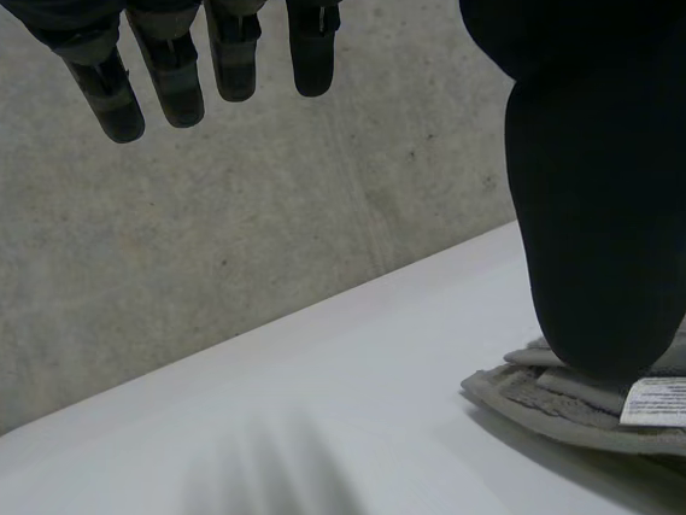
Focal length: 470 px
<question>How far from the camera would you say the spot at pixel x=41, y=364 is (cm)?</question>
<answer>Approximately 56.9cm.</answer>
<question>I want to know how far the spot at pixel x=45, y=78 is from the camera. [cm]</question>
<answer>It's 54.9cm away.</answer>
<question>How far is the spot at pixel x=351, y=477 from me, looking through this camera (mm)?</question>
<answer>Around 291mm.</answer>
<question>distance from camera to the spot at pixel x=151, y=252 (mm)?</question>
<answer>600mm, roughly.</answer>
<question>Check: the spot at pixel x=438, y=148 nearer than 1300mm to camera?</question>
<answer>Yes</answer>
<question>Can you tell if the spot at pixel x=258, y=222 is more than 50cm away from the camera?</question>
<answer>Yes</answer>
